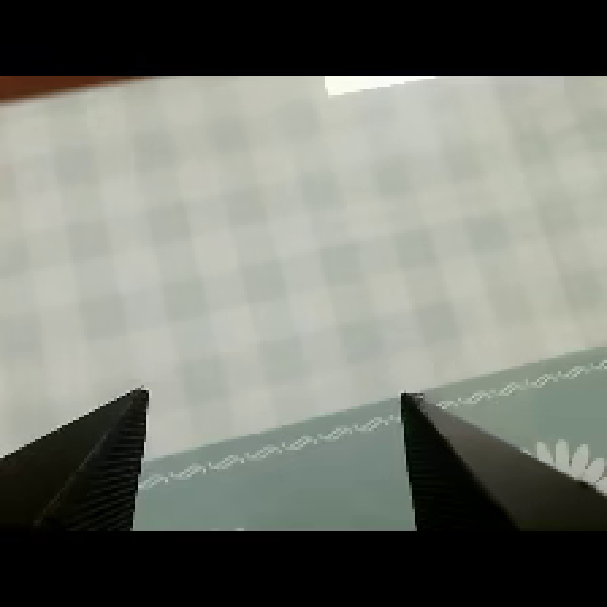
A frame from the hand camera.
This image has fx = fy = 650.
> Give the depth of the spot at column 434, row 269 relative to the camera. Give it in millimetres.
641
> Check whether the distance from the camera to the spot at column 388, row 185 exceeds 400 mm. (Y/N)
Y
> What is the distance between the camera and the spot at column 193, row 413? Give it in millimetres.
592
> Depth of the spot at column 185, row 437 from the viewer? Give it in millimetres.
586
> Estimate how far from the lens the spot at column 407, row 101 is. Give it in millimetres.
681
> Depth reading at the spot at column 207, row 169? Give it in millimetres.
646
